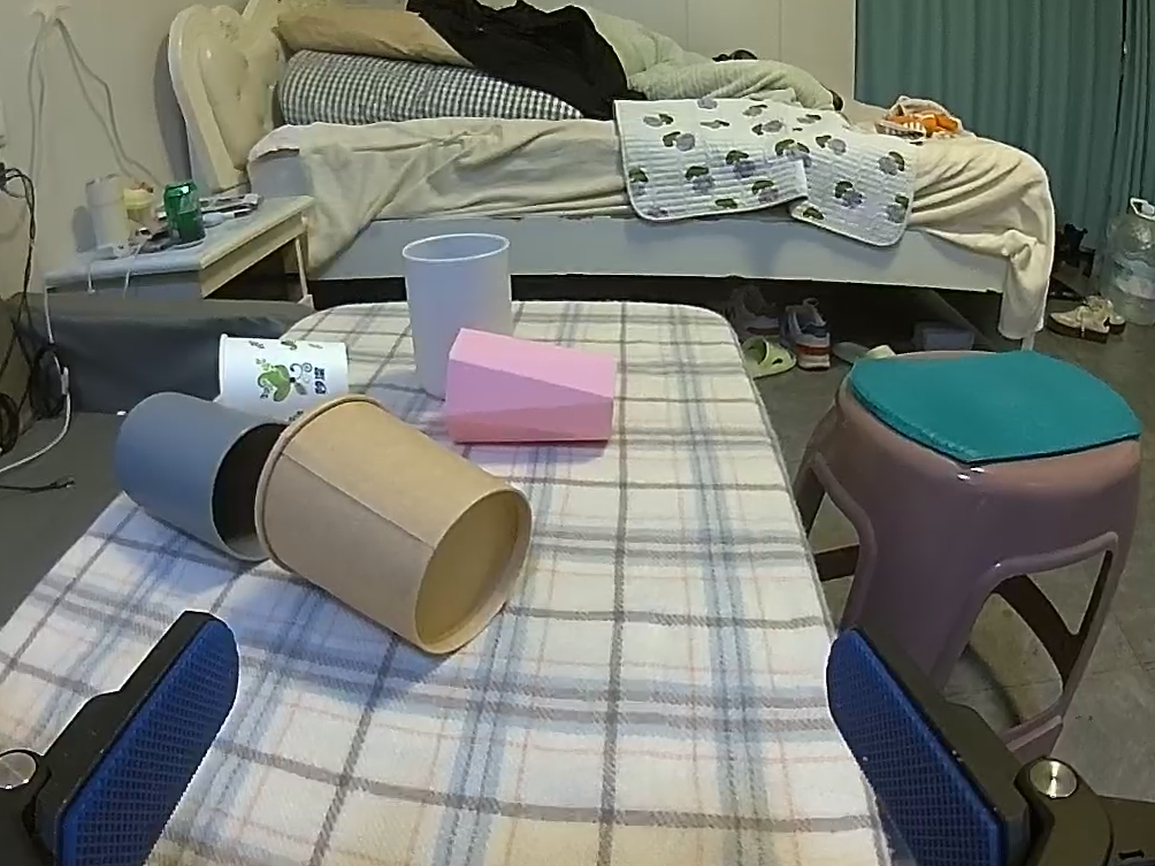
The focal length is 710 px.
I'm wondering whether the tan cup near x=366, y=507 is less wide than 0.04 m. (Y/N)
N
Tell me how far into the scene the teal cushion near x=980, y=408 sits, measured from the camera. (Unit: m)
0.526 m
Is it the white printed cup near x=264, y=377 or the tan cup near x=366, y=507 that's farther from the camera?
The white printed cup
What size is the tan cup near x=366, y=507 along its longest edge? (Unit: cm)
11.7 cm
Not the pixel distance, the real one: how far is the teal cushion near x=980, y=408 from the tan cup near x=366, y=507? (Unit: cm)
52.3 cm
